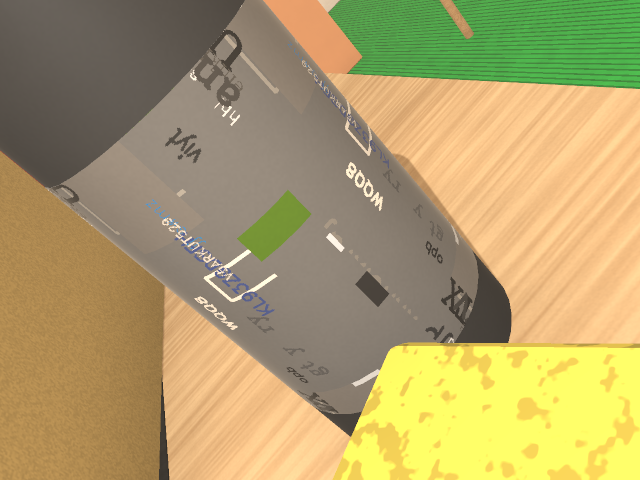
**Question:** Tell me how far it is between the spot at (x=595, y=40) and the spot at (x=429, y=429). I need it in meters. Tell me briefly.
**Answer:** ~1.664 meters

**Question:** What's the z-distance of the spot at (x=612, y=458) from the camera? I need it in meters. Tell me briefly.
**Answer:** Looks like 0.079 meters.

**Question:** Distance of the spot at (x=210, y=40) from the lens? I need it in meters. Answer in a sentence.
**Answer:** The depth is 0.106 meters.

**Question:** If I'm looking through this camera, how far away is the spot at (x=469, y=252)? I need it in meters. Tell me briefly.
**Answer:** Approximately 0.150 meters.

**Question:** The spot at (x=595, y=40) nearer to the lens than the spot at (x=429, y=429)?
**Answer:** no

